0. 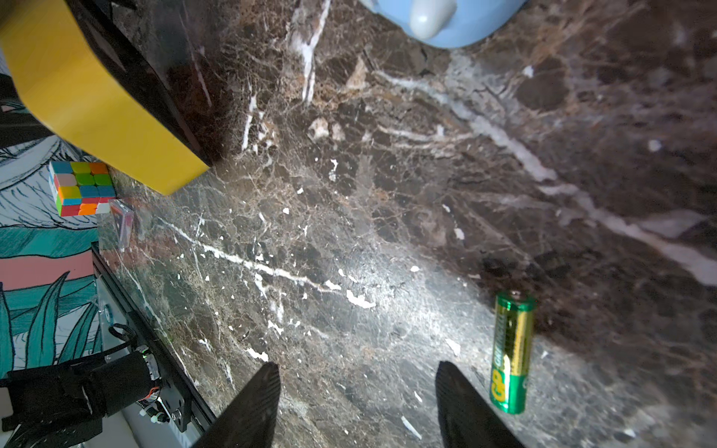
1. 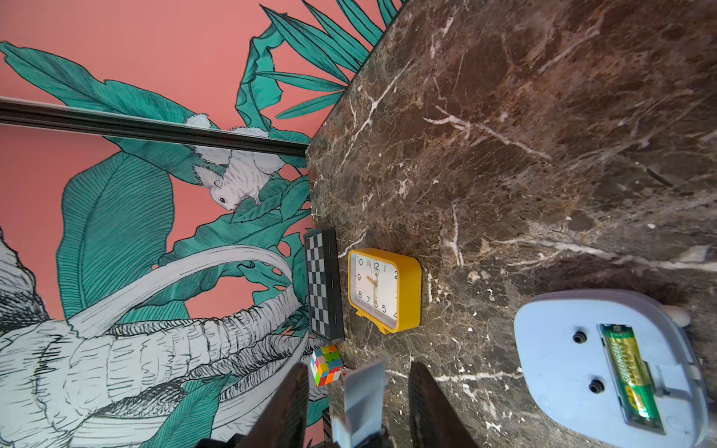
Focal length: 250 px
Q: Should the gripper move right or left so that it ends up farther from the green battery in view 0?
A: Left
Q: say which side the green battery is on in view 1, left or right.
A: Right
